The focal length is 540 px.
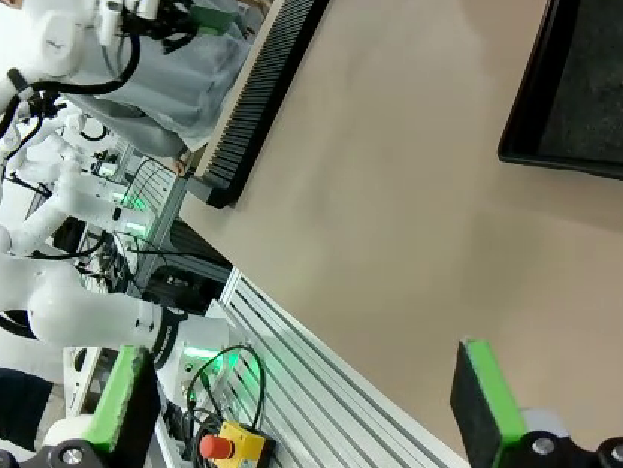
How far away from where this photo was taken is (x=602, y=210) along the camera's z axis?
1.039 feet

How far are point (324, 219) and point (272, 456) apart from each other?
417mm

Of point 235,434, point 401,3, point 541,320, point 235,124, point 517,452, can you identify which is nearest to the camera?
point 517,452

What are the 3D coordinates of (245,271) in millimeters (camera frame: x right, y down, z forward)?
(-93, 54, 760)

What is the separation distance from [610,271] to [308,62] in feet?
2.14

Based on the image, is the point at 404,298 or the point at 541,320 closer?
the point at 541,320

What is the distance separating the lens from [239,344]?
1.01 meters

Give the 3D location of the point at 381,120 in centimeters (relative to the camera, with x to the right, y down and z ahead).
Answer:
(8.0, -12.7, 59.1)

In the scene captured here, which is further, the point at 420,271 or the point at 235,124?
the point at 235,124

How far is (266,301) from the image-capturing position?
1.01 m

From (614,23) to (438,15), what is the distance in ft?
0.86

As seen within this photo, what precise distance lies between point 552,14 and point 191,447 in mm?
945

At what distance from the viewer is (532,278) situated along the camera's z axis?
1.146 feet

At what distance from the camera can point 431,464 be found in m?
0.56

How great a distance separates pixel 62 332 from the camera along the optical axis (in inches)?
34.54

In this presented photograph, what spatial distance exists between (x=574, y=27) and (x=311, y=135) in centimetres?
42.5

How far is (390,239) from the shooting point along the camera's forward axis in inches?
19.86

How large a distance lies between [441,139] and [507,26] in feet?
0.42

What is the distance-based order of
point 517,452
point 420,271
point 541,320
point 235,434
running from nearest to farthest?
point 517,452, point 541,320, point 420,271, point 235,434

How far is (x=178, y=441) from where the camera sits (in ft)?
3.47

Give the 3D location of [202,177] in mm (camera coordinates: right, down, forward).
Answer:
(-209, -108, 1009)

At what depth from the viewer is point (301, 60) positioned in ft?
2.87

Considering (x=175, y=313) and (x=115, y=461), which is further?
(x=175, y=313)
